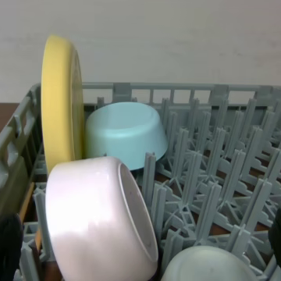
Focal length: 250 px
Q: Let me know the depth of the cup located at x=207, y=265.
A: 0.149 meters
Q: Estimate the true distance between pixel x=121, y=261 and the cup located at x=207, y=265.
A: 0.053 meters
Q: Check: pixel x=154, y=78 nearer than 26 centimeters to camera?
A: nope
